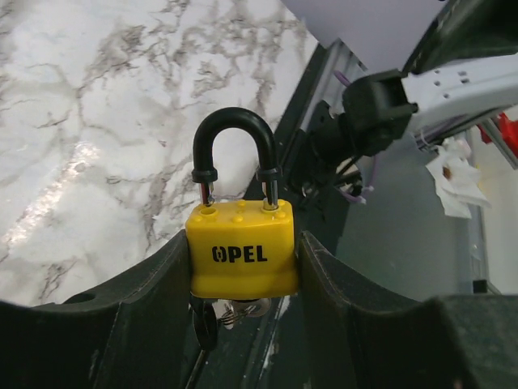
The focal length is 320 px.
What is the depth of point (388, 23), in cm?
60.1
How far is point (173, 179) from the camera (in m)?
0.331
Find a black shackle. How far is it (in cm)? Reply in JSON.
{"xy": [244, 119], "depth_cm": 11.7}
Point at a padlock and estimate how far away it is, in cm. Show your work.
Position in the image: (241, 239)
Opposite edges: (231, 107), (245, 299)
Apparent span = √((245 − 231)² + (299 − 107)²) = 193 px
Physical span ≈ 7.6 cm
Distance from the camera = focal length × physical span / apparent span = 320 × 7.6 / 193 = 12.6 cm
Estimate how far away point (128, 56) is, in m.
0.347
